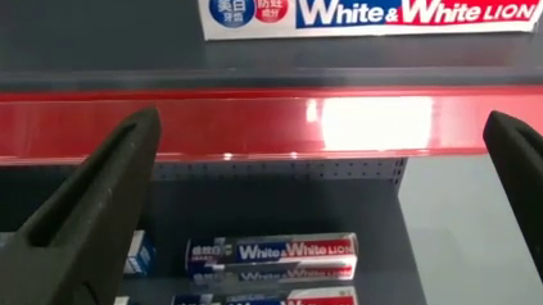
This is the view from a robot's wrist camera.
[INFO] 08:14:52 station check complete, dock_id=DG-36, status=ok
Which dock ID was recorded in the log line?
The recorded dock ID was DG-36.
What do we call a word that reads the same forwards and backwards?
A word that reads the same both ways is called a palindrome.
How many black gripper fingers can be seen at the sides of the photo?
Two black gripper fingers can be seen.
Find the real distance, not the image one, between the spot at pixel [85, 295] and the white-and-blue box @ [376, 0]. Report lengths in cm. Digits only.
22.5
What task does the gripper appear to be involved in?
Picking or stocking boxes on a shelf
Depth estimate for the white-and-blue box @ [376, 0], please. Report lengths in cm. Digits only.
24.5
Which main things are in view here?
Toothpaste boxes, shelves and gripper fingers
